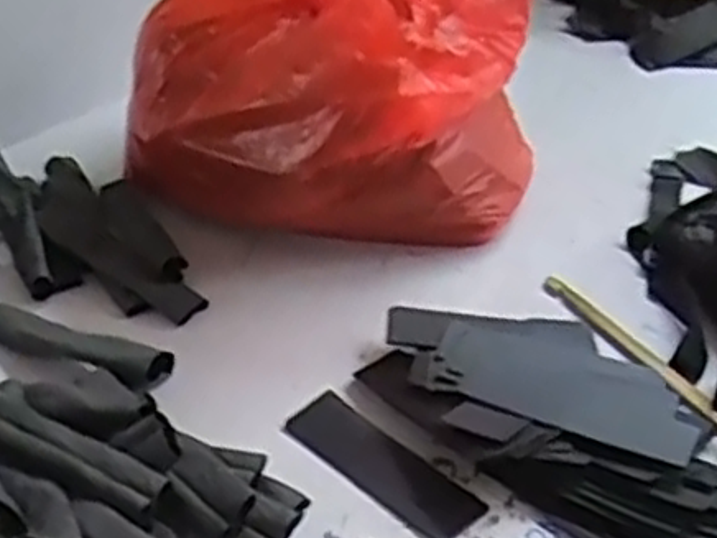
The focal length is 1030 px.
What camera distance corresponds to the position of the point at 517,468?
2.178ft

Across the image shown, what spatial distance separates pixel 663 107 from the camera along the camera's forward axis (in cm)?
130.7

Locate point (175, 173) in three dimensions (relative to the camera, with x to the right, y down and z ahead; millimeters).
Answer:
(-160, -83, 888)

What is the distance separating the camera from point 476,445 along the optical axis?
666 millimetres

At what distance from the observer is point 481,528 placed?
663 mm

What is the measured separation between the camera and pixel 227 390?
79.3 centimetres

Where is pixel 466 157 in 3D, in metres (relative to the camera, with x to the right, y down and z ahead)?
(0.092, -0.096, 0.889)

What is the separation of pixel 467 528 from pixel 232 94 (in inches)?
14.85

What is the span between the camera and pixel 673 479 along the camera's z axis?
25.94 inches

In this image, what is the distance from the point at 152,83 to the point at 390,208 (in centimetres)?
23.0

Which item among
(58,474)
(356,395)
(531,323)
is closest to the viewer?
(58,474)

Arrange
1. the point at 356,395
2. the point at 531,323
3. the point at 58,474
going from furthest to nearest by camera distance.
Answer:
1. the point at 531,323
2. the point at 356,395
3. the point at 58,474

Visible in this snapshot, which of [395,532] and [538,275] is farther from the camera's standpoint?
[538,275]

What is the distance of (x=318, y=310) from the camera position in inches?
33.09

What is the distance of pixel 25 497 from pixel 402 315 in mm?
318

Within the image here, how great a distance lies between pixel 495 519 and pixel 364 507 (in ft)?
0.28

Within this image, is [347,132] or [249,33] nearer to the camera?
[347,132]

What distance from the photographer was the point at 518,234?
91.0cm

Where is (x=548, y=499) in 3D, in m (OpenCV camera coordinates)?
(0.119, 0.145, 0.664)

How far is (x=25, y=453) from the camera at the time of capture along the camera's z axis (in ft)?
2.05

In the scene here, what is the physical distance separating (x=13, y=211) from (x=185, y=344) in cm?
20.8

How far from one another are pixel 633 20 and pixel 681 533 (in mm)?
818
